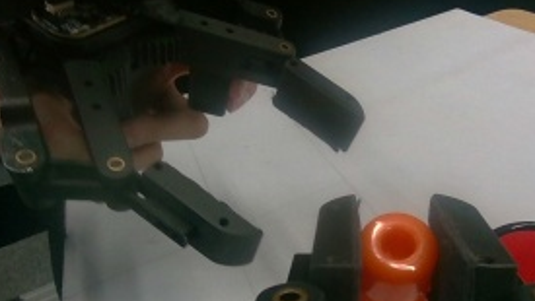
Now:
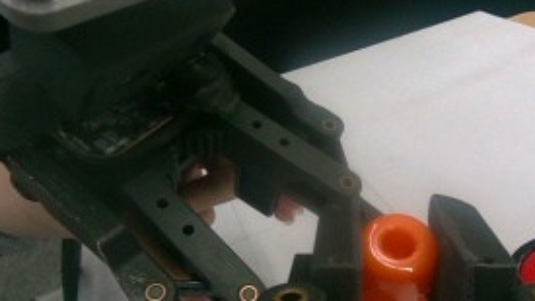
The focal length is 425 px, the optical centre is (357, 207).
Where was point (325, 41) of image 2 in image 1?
[308, 38]
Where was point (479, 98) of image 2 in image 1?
[453, 94]
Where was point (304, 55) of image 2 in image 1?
hidden
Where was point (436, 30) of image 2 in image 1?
[415, 27]
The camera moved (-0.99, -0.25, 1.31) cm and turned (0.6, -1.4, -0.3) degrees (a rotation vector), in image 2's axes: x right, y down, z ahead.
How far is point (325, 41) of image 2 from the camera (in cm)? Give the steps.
In image 1: (308, 38)
Lens distortion: small
Corrected for the turn = (308, 38) rotated by (-0.6, 1.4, 0.3) degrees = (320, 43)
Shift in x = 320 - 325 = -5 px, too small to triangulate
Estimated depth: about 59.7 cm
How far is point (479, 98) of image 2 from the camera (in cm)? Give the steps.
In image 1: (453, 94)
Lens distortion: small
Corrected for the turn = (453, 94) rotated by (-0.6, 1.4, 0.3) degrees = (464, 99)
Shift in x = 464 - 479 = -15 px
Pixels from centre = 464 - 357 = 107 px
Depth = (focal length * move right - pixels from centre * move ahead) / shift = (425 * (-0.99) - 107 * 1.31) / (-15) = (-420.75 - 140.17) / (-15) = -560.92 / (-15) = 37.4 cm
